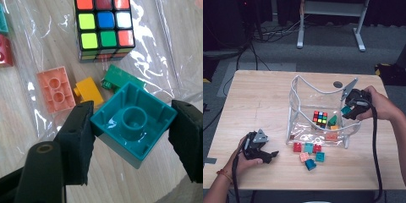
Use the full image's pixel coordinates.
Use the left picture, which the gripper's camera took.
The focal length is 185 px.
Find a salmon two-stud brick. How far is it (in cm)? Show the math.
Location: (57, 90)
Opposite edges: (50, 69), (62, 110)
Apparent size = √((62 − 50)² + (110 − 69)²) = 43 px
Actual size ≈ 4.6 cm
Depth = focal length × actual size / apparent size = 185 × 4.6 / 43 = 19.8 cm
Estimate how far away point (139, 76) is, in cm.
24.6
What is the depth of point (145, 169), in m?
0.248
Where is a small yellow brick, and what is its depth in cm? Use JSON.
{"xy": [90, 90], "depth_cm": 20.1}
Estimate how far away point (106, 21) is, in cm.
17.8
